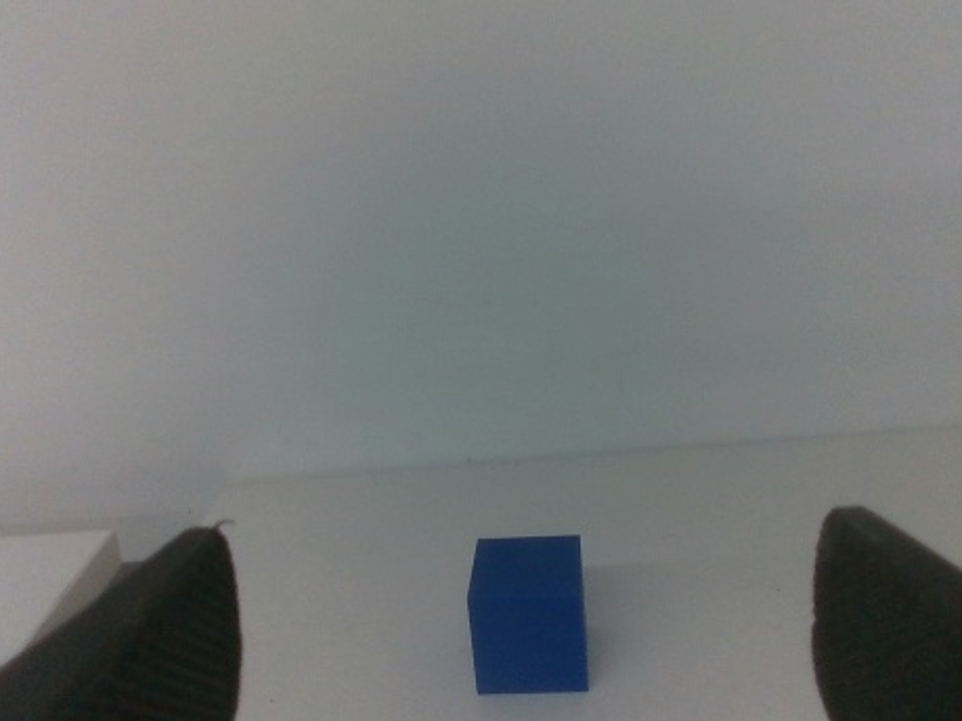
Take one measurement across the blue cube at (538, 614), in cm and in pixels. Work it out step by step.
Actual span: about 5.0 cm
Edge pixels: (468, 617), (583, 613)
Span in the image = sqrt((583 - 468)^2 + (617 - 613)^2) = 115 px
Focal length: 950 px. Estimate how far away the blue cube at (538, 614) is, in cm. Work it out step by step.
Distance = focal length * actual span / span in the image = 950 * 5.0 / 115 = 41.3 cm
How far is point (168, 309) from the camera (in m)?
0.624
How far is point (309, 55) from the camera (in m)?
0.573
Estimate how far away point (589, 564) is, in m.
0.530
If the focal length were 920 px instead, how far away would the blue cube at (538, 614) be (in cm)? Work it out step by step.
Distance = focal length * actual span / span in the image = 920 * 5.0 / 115 = 40.0 cm
